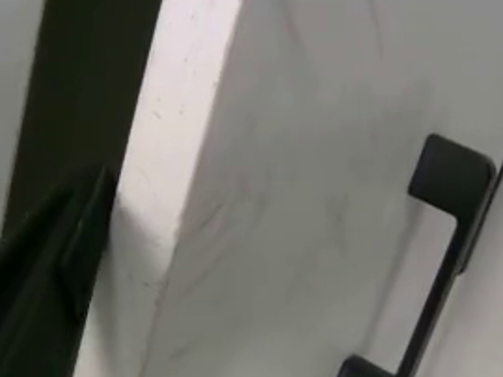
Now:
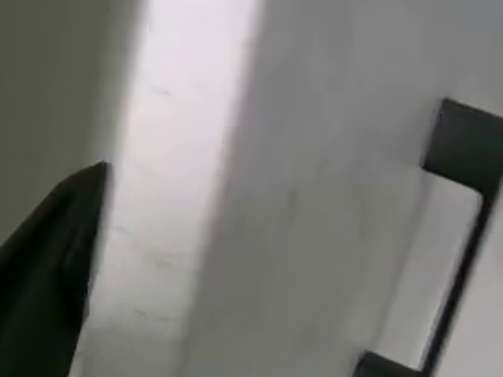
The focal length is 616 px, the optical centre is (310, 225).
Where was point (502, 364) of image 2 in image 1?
out of view
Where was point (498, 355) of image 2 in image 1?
out of view
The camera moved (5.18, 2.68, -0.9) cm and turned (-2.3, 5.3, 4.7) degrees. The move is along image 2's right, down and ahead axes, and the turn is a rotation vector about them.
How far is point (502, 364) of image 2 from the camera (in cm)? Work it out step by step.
In image 1: out of view, so can't triangulate
Estimated depth ≈ 61.4 cm
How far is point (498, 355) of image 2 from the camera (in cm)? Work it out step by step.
In image 1: out of view, so can't triangulate
Estimated depth ≈ 61.5 cm
